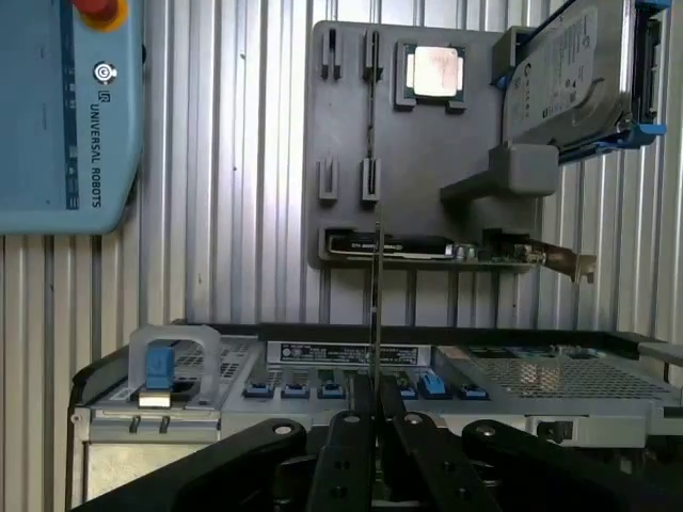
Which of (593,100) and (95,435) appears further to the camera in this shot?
(593,100)

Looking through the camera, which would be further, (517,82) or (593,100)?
(517,82)

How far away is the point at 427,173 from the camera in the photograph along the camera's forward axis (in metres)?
0.38

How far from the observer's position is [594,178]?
0.40 metres

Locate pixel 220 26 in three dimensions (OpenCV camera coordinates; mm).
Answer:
(-106, -207, 367)

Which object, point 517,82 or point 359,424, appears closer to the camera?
point 359,424

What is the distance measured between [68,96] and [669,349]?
50.7cm

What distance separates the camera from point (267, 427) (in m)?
0.10

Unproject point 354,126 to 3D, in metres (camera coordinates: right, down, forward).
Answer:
(0.012, -0.118, 0.369)

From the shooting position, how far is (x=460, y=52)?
14.32 inches

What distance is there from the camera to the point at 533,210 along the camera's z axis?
386mm

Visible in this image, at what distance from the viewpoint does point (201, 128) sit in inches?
14.42

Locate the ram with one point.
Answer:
[376,298]

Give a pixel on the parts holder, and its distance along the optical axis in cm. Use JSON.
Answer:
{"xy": [428, 181], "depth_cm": 37.6}

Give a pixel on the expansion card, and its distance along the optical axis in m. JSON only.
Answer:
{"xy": [460, 250], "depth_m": 0.313}

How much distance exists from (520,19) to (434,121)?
0.13 m

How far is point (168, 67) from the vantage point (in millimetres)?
364

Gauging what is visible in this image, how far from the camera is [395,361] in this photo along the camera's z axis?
0.37 meters

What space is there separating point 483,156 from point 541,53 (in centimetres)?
9.2

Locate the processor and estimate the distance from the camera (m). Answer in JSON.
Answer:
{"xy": [434, 72], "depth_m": 0.360}

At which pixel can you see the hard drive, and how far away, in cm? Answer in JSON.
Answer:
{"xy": [565, 85], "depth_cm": 28.6}

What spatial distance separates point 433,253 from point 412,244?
1.7 centimetres
